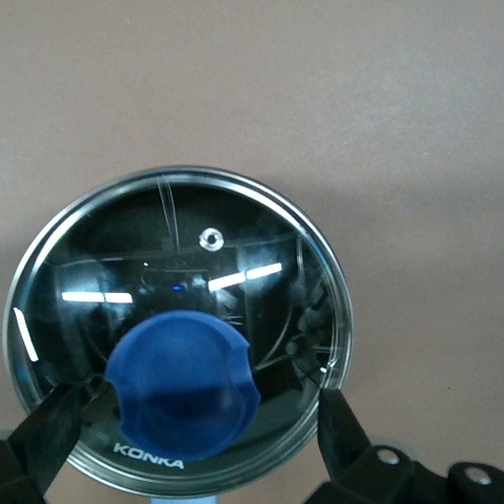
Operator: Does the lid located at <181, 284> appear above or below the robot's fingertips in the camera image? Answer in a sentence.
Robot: The lid located at <181, 284> appears above the robot's fingertips in the camera image.
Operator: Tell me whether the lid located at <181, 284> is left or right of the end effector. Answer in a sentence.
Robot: Relative to the gripper, the lid located at <181, 284> is on the left.
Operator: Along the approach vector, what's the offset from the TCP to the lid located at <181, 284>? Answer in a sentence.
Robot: Along where the gripper points, the separation between its tips and the lid located at <181, 284> is 3.8 centimeters.
